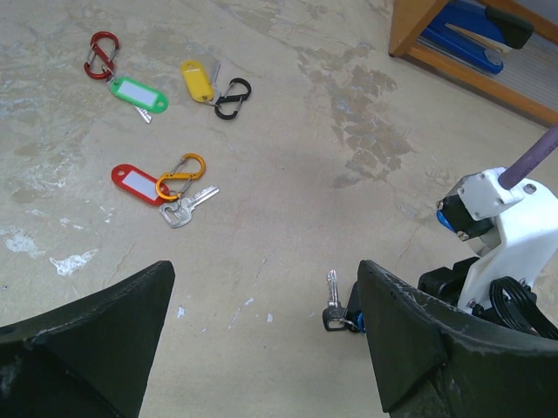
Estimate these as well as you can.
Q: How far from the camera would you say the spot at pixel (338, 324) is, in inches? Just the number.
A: 11.7
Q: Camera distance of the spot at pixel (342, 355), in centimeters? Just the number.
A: 29.0
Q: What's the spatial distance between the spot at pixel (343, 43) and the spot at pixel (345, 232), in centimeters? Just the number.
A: 23.5
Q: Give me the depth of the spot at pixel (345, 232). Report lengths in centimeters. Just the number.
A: 32.6
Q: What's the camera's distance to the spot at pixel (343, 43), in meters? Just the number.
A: 0.403
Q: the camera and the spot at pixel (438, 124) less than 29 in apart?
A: yep
